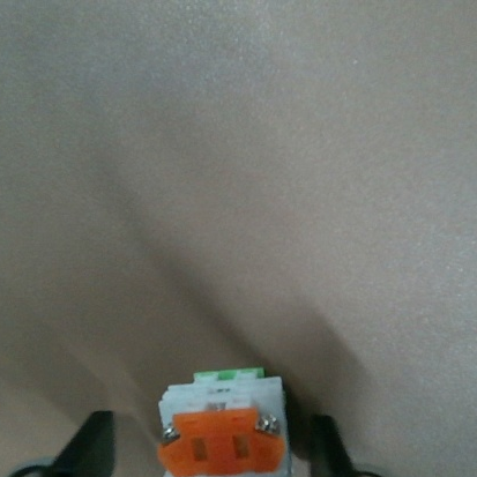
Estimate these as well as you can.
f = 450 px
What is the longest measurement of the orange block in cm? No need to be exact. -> ~3cm
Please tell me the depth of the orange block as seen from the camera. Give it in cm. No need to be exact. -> ~12cm
